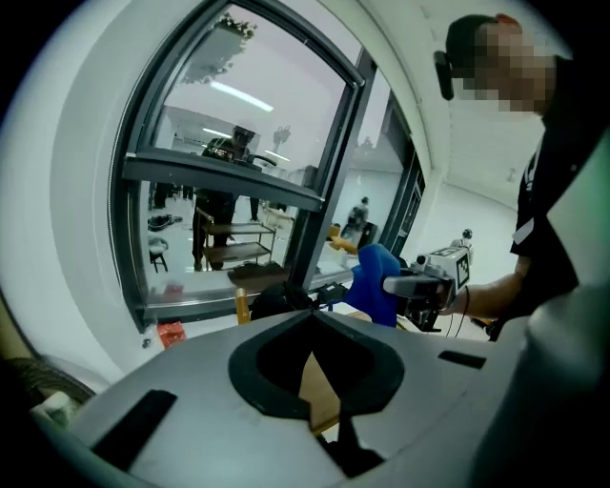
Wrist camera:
the blue cloth seen at column 374, row 285 camera depth ... 0.202 m
pixel column 395, row 218 camera depth ... 1.984 m
distance between the blue cloth seen at column 374, row 285 and pixel column 208, row 304 ... 0.809 m
pixel column 416, row 268 z distance from camera ... 0.241 m
pixel column 342, row 275 vs pixel column 273, row 248 nearer ... pixel column 273, row 248
depth difference (pixel column 362, row 154 farther than pixel column 208, row 304) ... 0.381 m
Distance (pixel column 395, row 218, pixel column 342, row 275) ... 1.283 m
camera depth of pixel column 333, row 277 ... 1.395 m
